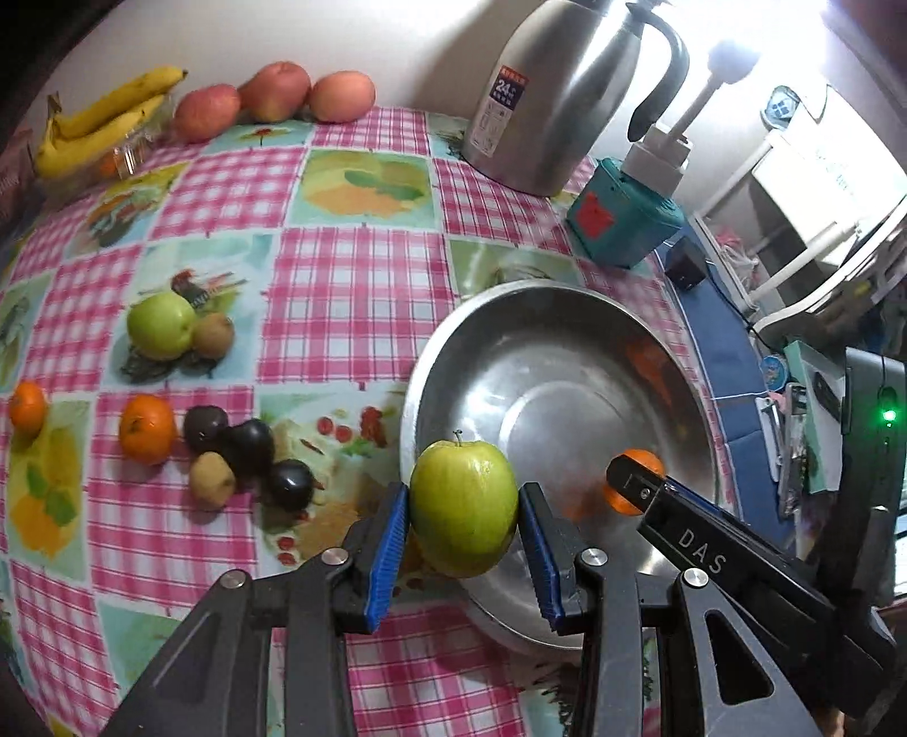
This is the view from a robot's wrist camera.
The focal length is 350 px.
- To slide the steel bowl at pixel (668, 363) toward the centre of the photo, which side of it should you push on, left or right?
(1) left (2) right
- (2) right
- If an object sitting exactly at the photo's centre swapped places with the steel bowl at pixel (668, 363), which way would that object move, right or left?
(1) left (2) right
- (2) right
